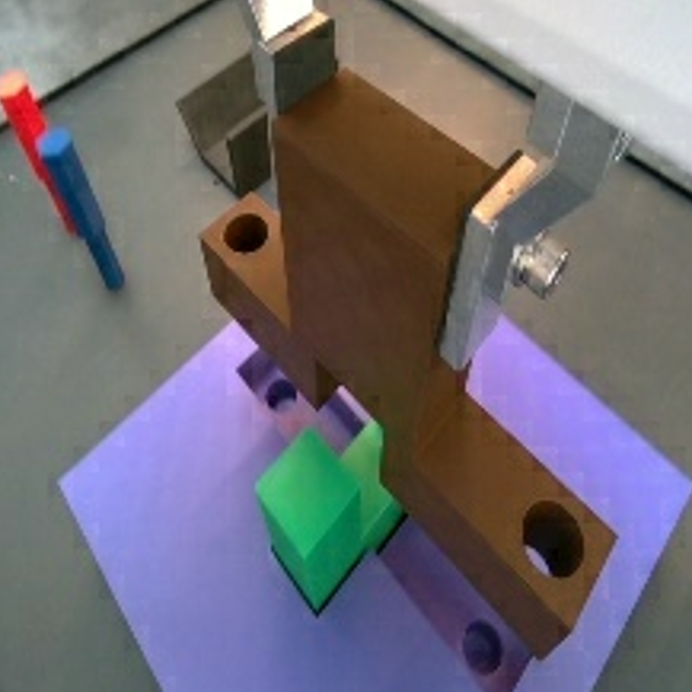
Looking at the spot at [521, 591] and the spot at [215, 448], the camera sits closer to the spot at [521, 591].
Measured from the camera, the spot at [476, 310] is 5 inches away.
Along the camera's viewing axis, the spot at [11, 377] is 14 inches out.
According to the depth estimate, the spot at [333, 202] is 6 inches from the camera.
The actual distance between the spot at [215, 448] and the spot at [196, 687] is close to 3 inches.
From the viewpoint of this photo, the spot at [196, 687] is 8 inches away.
